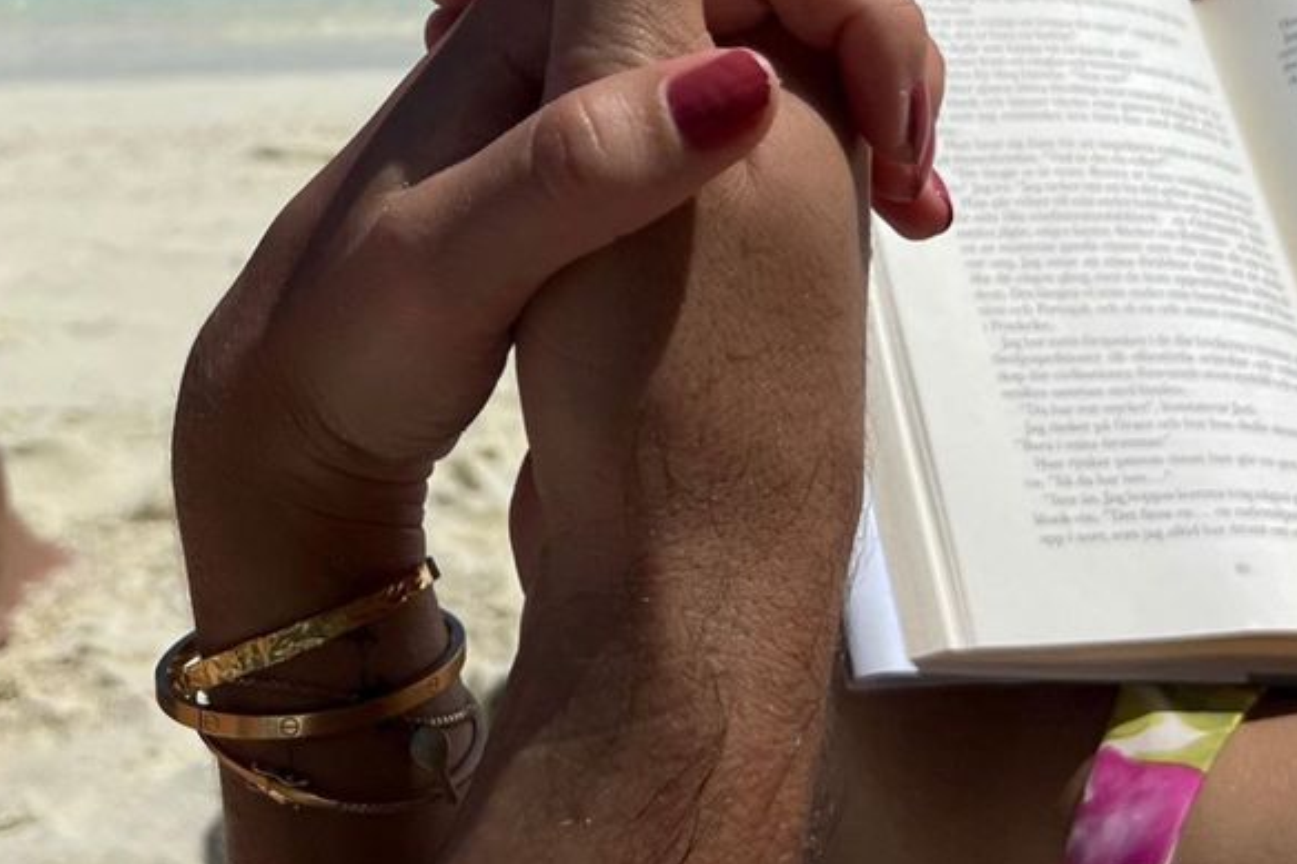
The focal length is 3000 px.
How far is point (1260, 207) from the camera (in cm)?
76.6
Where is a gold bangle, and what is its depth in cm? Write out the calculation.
Location: (314, 714)
Edge pixels: (167, 714), (456, 682)
Apparent size = sqrt((456 - 167)**2 + (714 - 682)**2) = 291 px
Real size ~ 6.0 cm
Distance = focal length * real size / apparent size = 3000 * 6.0 / 291 = 61.9 cm
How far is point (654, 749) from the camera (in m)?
0.544
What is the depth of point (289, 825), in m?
0.624
